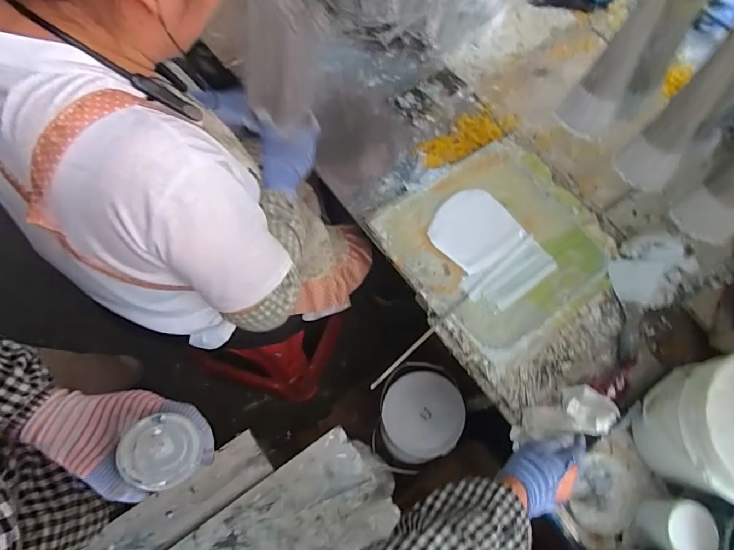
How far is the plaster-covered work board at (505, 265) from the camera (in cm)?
79.5
